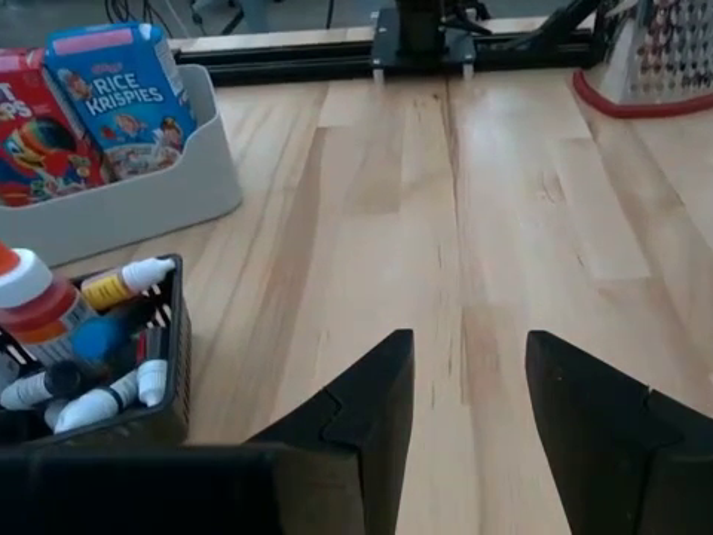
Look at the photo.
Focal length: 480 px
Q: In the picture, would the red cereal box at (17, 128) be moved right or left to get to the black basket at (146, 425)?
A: right
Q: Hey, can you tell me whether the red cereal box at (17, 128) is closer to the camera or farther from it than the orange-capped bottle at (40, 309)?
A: farther
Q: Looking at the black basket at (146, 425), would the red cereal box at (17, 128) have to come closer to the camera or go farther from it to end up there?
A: closer
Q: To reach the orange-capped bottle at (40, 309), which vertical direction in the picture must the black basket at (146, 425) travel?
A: up
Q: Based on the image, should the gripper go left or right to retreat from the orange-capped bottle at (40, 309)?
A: right
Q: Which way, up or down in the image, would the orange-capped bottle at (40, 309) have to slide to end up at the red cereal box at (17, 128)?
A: up
